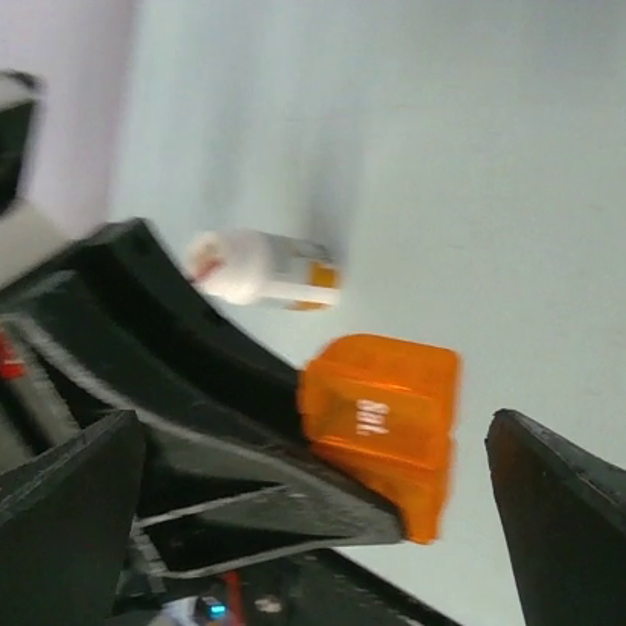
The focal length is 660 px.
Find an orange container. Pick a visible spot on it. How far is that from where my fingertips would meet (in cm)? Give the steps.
Where the fingertips would meet: at (315, 427), depth ~ 14.9 cm
Orange container: at (383, 425), depth ~ 17.7 cm
Forward = object depth - fingertip depth = 17.7 - 14.9 = 2.8 cm
Right of the fingertips ~ 1.8 cm
Down from the fingertips ~ 0.3 cm
Total distance = sqrt(forward**2 + right**2 + down**2) = sqrt(2.8**2 + 1.8**2 + 0.3**2) = 3.3 cm
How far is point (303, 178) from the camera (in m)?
0.50
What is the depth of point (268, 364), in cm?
20.7
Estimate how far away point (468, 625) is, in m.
0.39
